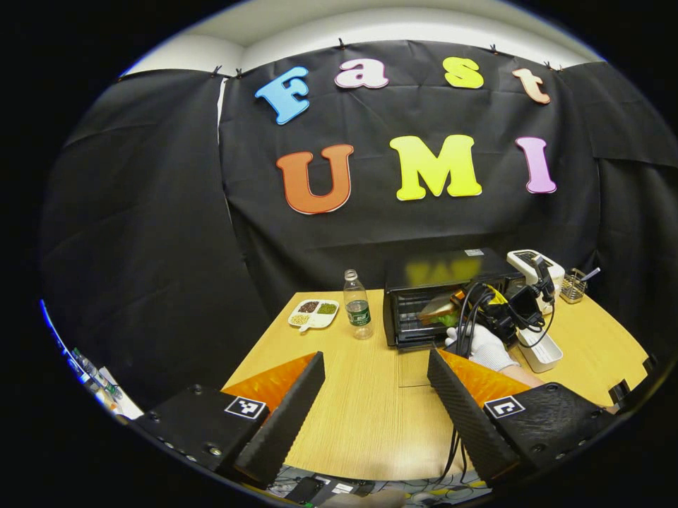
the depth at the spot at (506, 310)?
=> Maybe 0.277 m.
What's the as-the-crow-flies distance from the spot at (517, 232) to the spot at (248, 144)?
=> About 1.225 m apart.
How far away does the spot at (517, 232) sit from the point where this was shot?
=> 0.719 m, roughly.
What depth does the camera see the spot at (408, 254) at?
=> Around 0.852 m.
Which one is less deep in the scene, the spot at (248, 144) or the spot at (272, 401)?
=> Should be the spot at (272, 401).
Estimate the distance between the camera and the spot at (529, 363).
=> 0.308 m or so.
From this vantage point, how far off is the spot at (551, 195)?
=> Estimated at 0.618 m.
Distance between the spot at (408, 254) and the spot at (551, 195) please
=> 0.744 m or so.
